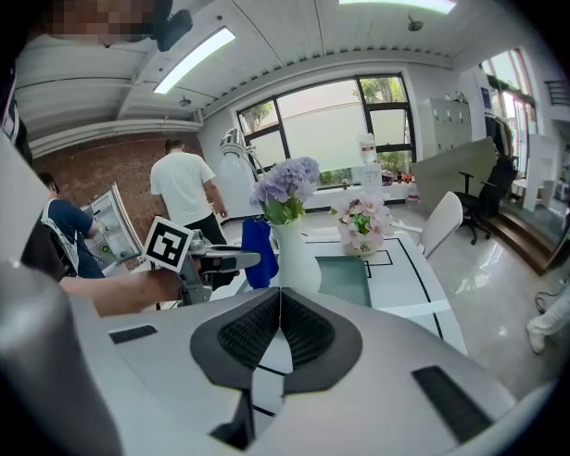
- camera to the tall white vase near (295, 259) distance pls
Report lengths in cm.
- 28.8 centimetres
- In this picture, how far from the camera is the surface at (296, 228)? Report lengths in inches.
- 10.3 inches
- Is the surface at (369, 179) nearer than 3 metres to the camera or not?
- Yes
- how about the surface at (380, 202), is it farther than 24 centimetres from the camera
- Yes
